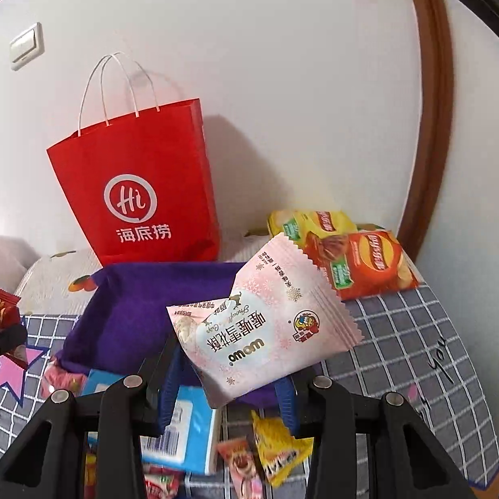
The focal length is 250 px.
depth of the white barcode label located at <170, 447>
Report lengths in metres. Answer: Roughly 0.171 meters from the viewpoint.
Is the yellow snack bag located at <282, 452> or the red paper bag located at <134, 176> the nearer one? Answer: The yellow snack bag is closest.
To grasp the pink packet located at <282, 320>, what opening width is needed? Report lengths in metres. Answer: About 0.042 meters across.
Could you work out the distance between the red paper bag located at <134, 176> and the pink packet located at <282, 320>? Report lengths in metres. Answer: They're about 0.314 meters apart.
